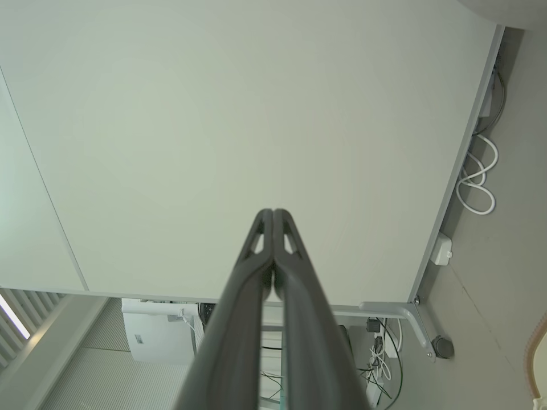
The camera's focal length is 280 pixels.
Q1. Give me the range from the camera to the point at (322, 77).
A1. 61.8 centimeters, roughly.

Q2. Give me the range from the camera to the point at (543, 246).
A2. 52.4 centimeters, roughly.

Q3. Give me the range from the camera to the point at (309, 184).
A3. 75.3 centimeters, roughly.

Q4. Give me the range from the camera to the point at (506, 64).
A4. 62.5 centimeters, roughly.

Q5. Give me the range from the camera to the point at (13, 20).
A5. 57.1 centimeters, roughly.

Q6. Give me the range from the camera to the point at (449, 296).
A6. 84.6 centimeters, roughly.

